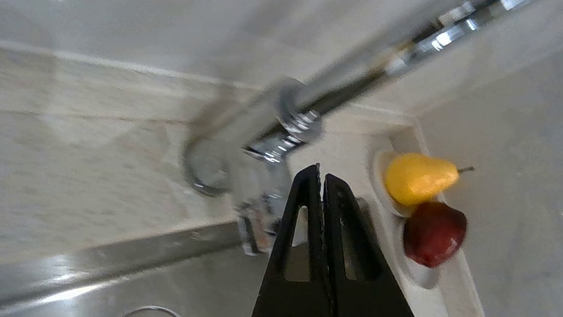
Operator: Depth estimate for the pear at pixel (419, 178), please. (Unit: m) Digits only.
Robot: 0.46
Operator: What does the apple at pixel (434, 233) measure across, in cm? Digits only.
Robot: 8
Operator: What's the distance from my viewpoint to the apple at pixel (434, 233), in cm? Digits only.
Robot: 44
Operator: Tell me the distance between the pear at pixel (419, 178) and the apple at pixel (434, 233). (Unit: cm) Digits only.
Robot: 8
